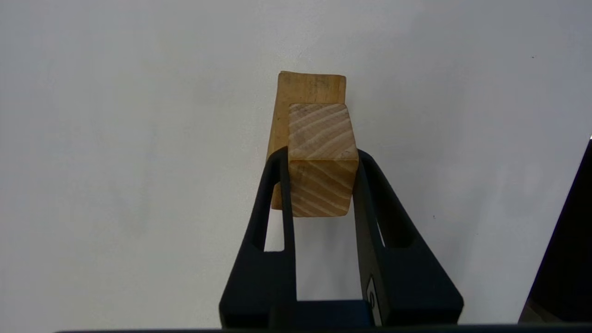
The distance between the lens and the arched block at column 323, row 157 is 10.5 cm.
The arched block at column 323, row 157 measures 2.4 cm across.
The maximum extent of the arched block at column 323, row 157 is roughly 4.6 cm.
